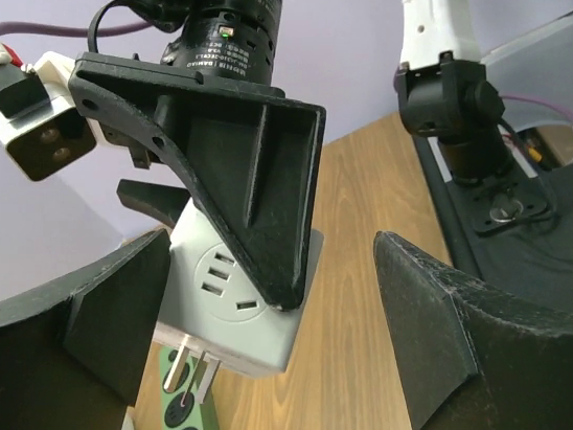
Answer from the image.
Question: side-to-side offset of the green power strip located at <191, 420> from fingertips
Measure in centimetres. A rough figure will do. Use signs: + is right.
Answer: -9

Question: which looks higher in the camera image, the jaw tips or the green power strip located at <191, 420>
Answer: the jaw tips

